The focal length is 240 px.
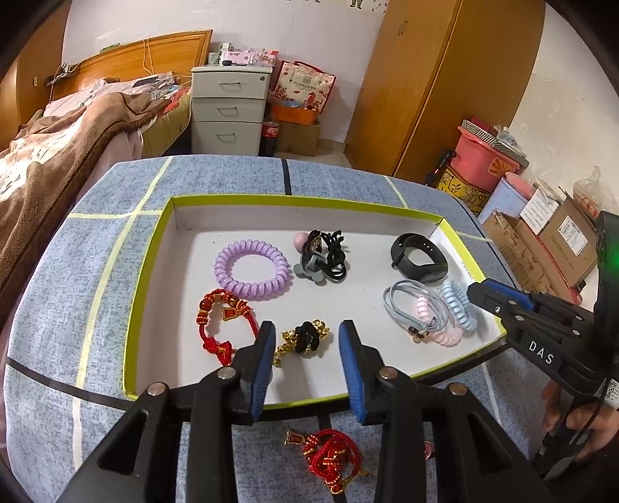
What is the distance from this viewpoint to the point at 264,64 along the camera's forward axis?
3.189ft

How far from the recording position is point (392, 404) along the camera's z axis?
6.1 centimetres

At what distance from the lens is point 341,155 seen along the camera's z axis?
1605 millimetres

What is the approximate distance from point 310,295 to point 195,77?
1204mm

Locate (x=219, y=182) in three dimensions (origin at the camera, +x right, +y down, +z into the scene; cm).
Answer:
(-9.4, -9.2, 23.5)

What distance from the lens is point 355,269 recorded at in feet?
0.633

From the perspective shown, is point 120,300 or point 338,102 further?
point 338,102

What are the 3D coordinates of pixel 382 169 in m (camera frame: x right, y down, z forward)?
(0.375, -0.477, 1.059)

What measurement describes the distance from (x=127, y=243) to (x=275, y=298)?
5.36 inches

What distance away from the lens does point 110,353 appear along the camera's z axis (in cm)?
10.4

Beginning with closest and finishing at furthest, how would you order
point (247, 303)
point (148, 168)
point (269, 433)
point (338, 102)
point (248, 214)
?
point (269, 433), point (247, 303), point (248, 214), point (148, 168), point (338, 102)

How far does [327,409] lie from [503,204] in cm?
101.9

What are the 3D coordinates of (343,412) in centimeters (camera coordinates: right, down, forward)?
(2.2, 8.5, 11.8)

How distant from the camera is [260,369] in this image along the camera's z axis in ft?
0.267

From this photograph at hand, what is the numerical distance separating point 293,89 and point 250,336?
1489mm

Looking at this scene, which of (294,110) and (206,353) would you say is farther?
(294,110)

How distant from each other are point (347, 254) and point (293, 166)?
0.498 ft

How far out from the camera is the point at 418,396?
67 millimetres

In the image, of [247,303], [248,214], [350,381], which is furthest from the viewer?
[248,214]

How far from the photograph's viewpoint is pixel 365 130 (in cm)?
123.6

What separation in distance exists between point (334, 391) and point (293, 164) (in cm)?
26.4

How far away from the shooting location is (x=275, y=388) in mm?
121

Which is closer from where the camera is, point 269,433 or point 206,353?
point 269,433
